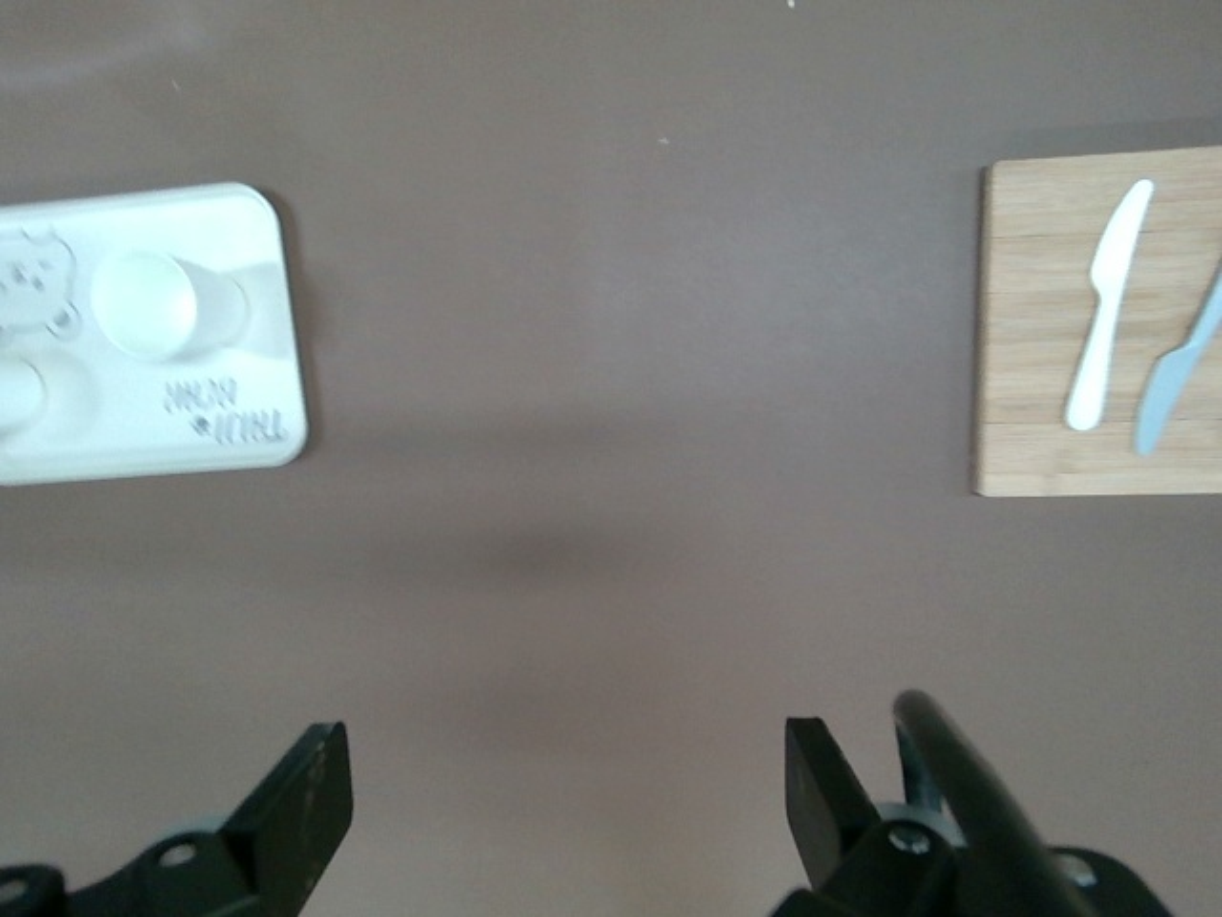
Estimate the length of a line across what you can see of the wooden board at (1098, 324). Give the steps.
Actual span ≈ 23.7 cm
Edges: (1098, 155), (1098, 493)
Apparent span = 493 - 155 = 338 px
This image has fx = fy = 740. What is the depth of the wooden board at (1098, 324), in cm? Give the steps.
Depth = focal length × actual span / apparent span = 740 × 23.7 / 338 = 51.9 cm
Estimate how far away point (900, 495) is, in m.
0.563
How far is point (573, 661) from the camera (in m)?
0.610
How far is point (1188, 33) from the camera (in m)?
0.496
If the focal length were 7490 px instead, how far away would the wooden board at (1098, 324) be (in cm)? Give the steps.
Depth = focal length × actual span / apparent span = 7490 × 23.7 / 338 = 525.2 cm
